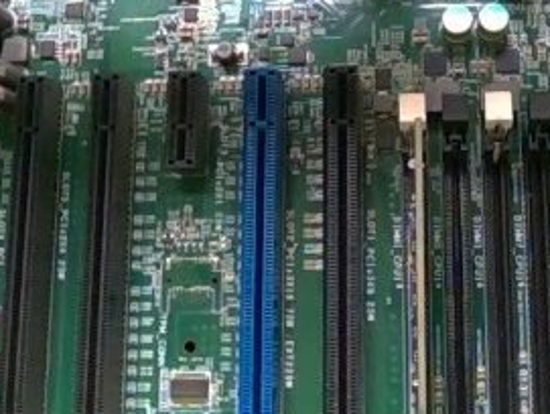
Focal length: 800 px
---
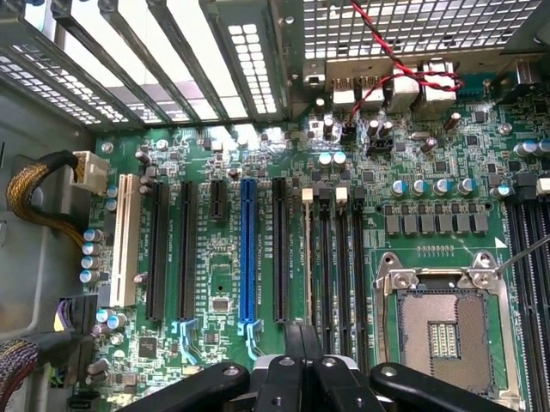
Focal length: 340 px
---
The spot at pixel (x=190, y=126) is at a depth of twenty-four centimetres.
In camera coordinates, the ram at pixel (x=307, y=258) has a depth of twenty-one centimetres.
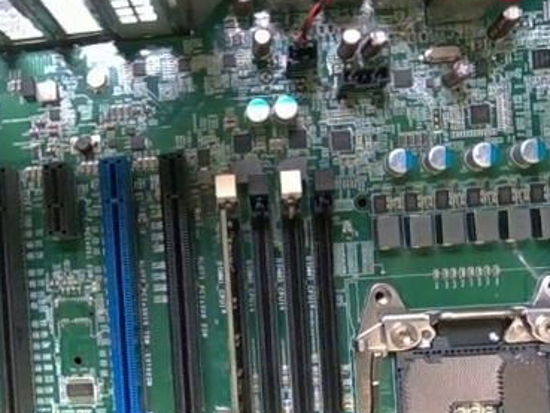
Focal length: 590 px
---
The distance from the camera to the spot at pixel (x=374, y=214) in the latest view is twenty-one centimetres.
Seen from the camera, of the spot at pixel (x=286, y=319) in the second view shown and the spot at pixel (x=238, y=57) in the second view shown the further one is the spot at pixel (x=286, y=319) in the second view shown.
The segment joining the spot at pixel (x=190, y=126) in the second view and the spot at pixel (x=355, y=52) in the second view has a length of twelve centimetres.
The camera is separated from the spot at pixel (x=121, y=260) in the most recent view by nineteen centimetres.
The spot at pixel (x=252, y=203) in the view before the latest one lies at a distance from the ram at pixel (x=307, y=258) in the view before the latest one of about five centimetres.
